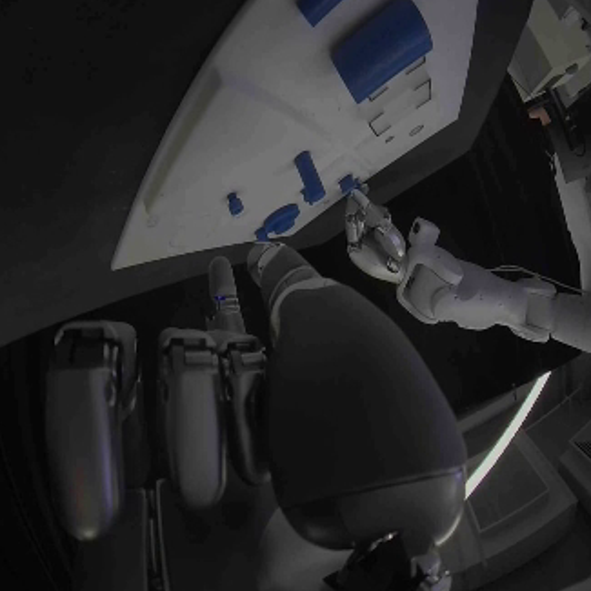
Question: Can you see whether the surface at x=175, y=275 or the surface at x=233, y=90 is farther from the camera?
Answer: the surface at x=175, y=275

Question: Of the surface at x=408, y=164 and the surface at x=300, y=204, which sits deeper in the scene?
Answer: the surface at x=408, y=164

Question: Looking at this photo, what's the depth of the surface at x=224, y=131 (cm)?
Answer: about 13.8 cm

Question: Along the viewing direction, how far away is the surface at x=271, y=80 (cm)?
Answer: about 13.3 cm

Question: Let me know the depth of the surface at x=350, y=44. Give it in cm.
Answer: about 11.8 cm

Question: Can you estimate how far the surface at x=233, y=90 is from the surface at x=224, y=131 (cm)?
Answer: about 2.9 cm

